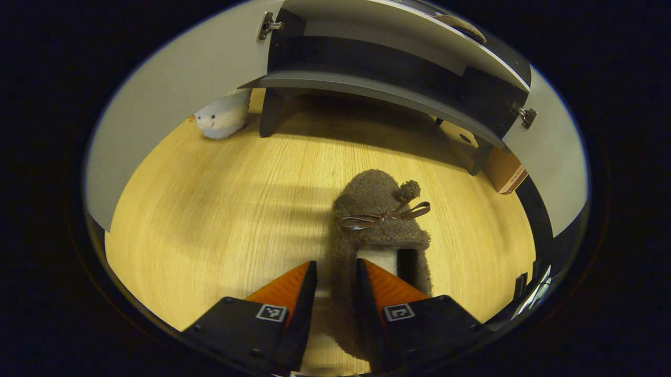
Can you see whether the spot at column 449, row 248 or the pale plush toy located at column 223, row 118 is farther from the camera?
I'd go with the pale plush toy located at column 223, row 118.
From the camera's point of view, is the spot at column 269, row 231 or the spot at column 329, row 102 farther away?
That's the spot at column 329, row 102.
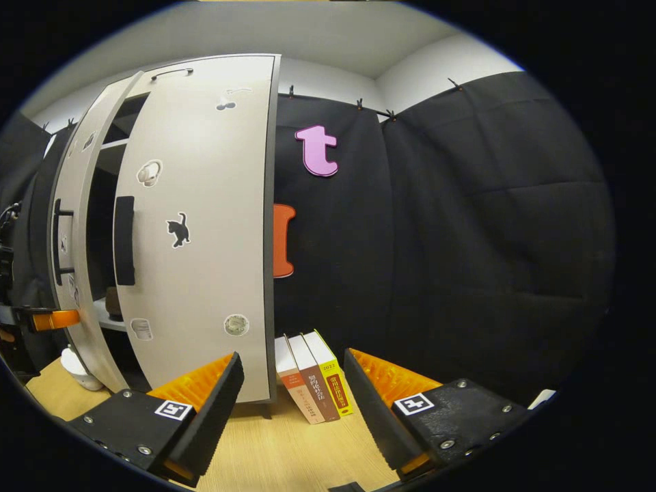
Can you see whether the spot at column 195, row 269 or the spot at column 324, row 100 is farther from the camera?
I'd go with the spot at column 324, row 100.
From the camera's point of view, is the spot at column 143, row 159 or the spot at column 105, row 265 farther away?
That's the spot at column 105, row 265.
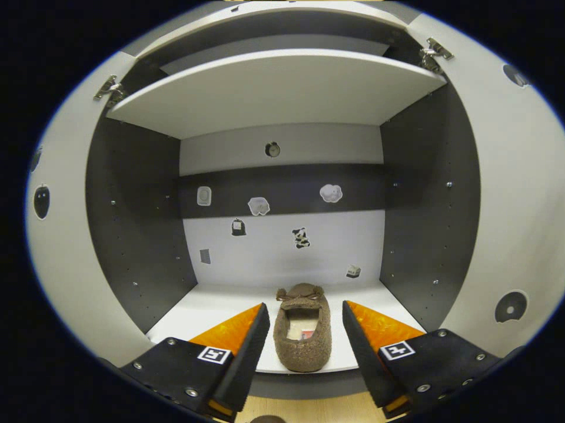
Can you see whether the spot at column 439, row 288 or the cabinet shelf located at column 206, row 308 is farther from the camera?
I'd go with the cabinet shelf located at column 206, row 308.
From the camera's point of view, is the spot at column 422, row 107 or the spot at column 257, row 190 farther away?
That's the spot at column 257, row 190.
